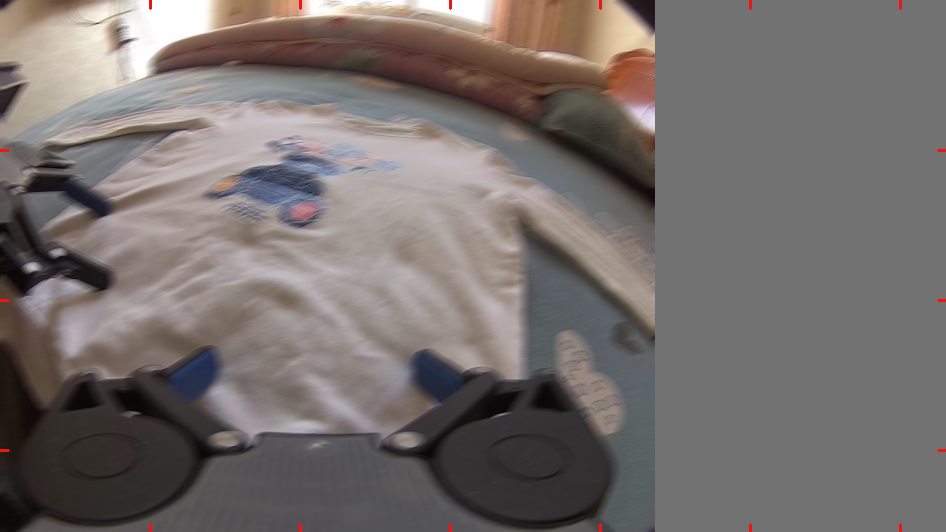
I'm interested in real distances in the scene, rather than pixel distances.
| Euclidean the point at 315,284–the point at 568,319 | 194 millimeters |
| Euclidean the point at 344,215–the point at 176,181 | 163 millimeters |
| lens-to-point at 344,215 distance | 233 millimeters |
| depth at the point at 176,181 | 258 millimeters |
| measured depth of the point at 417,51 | 703 millimeters |
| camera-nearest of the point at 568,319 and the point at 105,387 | the point at 105,387 |
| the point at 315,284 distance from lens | 183 millimeters |
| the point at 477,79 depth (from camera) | 662 millimeters |
